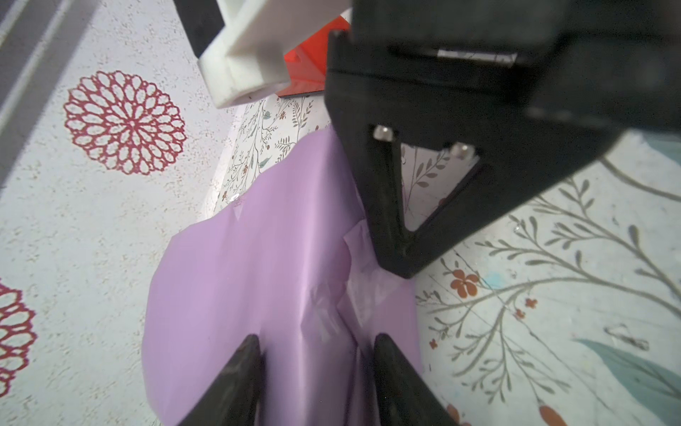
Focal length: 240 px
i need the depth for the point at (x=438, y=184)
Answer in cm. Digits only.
14.2
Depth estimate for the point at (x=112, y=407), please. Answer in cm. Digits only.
39.1
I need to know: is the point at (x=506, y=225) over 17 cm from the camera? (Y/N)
N
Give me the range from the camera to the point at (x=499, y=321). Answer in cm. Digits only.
10.3
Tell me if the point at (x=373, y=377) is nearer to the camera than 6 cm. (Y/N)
N
